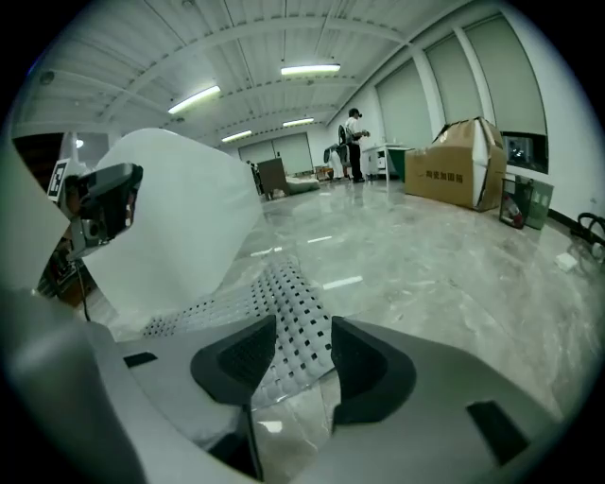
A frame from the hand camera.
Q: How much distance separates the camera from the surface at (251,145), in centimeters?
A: It's about 560 cm away.
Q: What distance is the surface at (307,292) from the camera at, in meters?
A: Roughly 0.33 m.
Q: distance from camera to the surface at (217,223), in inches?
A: 23 in.
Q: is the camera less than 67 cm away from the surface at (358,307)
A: yes
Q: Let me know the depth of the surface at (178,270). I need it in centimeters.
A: Around 33 cm.
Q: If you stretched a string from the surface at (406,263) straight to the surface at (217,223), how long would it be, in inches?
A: Estimated: 30 in.
